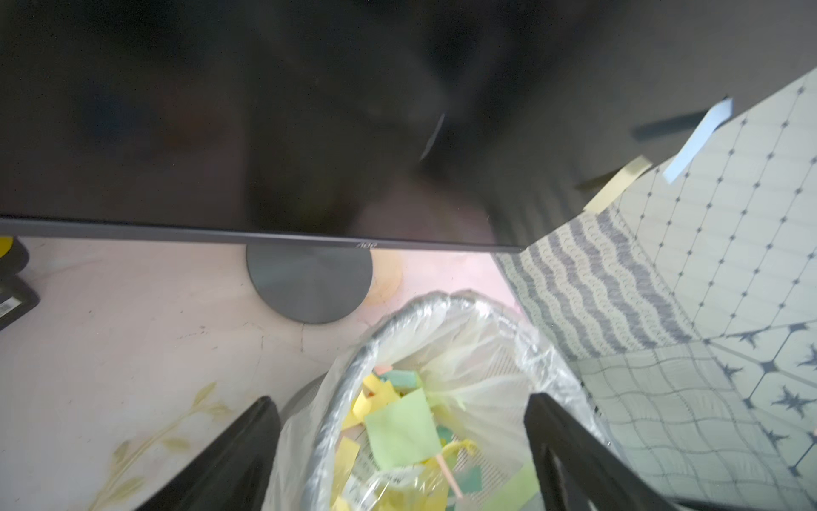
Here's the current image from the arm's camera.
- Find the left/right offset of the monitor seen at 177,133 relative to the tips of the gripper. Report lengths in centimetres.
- Left: 11.4 cm.
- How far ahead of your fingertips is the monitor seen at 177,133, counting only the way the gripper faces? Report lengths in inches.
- ~3.6 in.
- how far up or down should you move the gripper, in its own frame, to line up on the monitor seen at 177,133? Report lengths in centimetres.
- Up: 7.2 cm.
